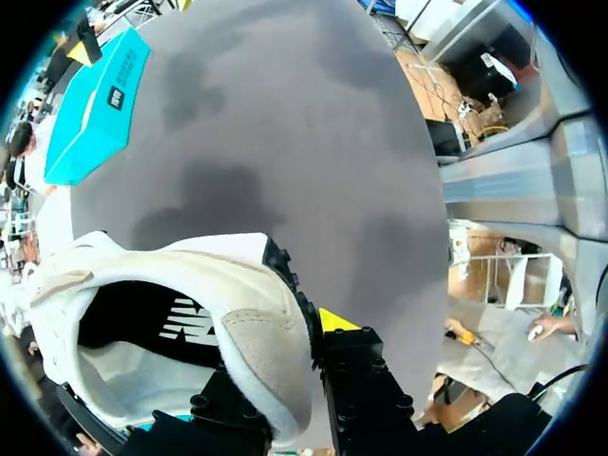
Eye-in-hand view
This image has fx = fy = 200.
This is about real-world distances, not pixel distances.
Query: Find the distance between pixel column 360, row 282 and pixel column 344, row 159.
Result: 21.3 cm
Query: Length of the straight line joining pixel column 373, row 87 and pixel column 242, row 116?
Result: 26.2 cm
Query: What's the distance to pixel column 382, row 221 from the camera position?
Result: 32.8 cm
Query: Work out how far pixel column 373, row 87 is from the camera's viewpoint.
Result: 30.7 cm
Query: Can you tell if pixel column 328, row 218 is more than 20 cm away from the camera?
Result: yes
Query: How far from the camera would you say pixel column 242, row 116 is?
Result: 30.2 cm
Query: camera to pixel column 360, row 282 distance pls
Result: 33.4 cm
